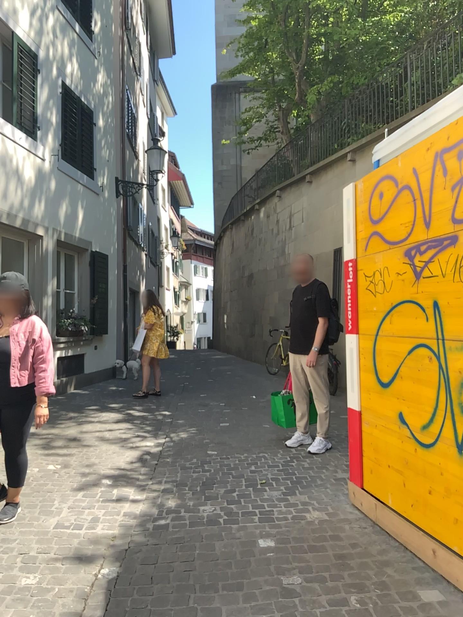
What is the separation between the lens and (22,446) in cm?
332

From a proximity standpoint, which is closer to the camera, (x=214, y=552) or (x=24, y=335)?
(x=214, y=552)

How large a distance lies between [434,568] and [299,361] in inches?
102

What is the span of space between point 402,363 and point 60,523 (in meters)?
2.32

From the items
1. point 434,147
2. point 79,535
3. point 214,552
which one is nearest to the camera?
point 434,147

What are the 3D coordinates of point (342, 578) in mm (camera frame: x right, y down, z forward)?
(536, 1326, 2520)

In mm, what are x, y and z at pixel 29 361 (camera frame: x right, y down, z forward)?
(-1285, 346, 3260)

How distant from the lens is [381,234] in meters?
3.09

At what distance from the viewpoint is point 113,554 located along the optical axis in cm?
285

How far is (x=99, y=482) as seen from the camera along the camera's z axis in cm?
404

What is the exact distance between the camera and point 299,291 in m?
4.94

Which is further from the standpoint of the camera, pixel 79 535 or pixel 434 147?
pixel 79 535

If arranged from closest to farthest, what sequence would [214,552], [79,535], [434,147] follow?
[434,147]
[214,552]
[79,535]

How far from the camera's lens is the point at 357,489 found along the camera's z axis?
339 cm

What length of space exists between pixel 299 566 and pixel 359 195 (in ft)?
7.29

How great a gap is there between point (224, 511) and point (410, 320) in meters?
1.74

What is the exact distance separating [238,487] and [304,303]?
1839 millimetres

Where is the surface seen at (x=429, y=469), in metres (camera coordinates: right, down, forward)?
(1.00, 0.83, 2.62)

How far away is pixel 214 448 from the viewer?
16.3ft

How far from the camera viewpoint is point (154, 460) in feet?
15.1

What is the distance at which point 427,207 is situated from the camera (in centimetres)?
260

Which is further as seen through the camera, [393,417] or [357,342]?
[357,342]

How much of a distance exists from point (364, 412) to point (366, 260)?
0.98 meters
